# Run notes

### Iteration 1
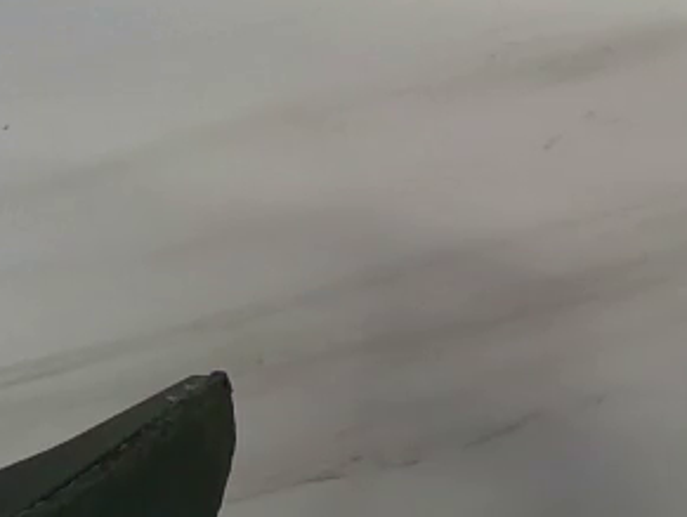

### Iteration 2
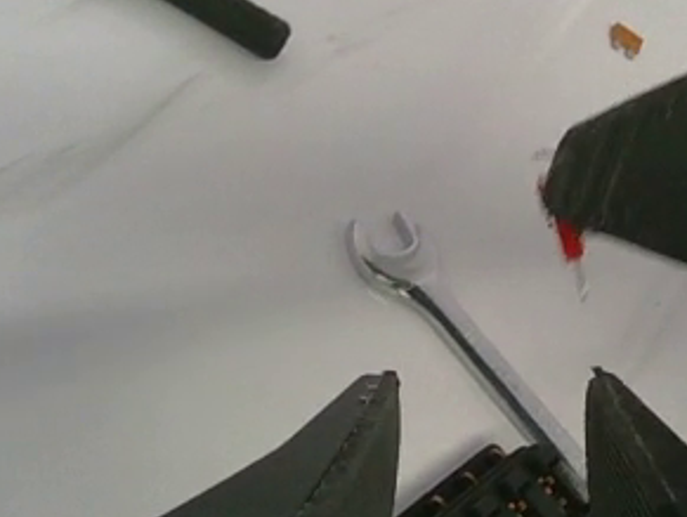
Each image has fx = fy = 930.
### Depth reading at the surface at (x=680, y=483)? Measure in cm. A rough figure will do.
9

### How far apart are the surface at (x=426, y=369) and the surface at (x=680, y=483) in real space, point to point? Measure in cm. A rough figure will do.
24

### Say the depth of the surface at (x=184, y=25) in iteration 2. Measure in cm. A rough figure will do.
38

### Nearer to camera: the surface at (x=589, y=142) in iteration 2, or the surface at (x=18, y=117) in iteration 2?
surface at (x=589, y=142) in iteration 2

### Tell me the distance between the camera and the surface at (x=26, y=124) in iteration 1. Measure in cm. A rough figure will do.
28

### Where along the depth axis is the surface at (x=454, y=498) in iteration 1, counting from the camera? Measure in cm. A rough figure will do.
20

